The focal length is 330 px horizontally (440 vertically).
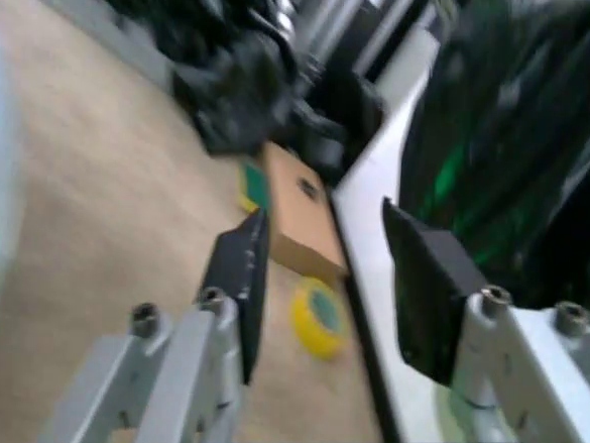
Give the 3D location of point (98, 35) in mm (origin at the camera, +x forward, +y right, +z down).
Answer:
(725, -440, -311)

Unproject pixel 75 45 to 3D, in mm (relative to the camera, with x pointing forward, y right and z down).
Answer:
(667, -453, -271)

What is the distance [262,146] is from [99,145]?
41.6 centimetres

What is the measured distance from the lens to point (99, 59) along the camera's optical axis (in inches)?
27.47

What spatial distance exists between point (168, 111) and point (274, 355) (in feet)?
1.59

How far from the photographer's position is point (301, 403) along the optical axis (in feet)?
1.80

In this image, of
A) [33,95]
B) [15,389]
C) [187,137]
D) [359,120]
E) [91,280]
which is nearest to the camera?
[15,389]

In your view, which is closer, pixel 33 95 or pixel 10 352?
pixel 10 352

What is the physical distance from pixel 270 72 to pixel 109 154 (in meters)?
0.44

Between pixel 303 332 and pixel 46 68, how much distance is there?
59.4 centimetres

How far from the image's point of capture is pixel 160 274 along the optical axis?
49.8 centimetres

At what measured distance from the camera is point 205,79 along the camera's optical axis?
2.570 ft

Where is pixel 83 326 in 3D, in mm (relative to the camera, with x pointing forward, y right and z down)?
(390, -257, 95)

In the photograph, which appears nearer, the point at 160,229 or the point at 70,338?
the point at 70,338

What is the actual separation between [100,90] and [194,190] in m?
0.24

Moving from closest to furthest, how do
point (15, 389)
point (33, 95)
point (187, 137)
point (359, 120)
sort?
point (15, 389) < point (33, 95) < point (187, 137) < point (359, 120)

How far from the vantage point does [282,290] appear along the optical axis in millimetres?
685

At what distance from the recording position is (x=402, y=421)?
58.4 cm

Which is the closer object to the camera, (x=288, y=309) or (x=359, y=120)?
(x=288, y=309)

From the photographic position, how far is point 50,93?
1.844 ft

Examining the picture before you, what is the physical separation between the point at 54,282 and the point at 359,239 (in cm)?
61.3

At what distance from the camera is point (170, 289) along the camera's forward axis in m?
0.50

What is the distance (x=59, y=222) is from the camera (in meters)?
0.45
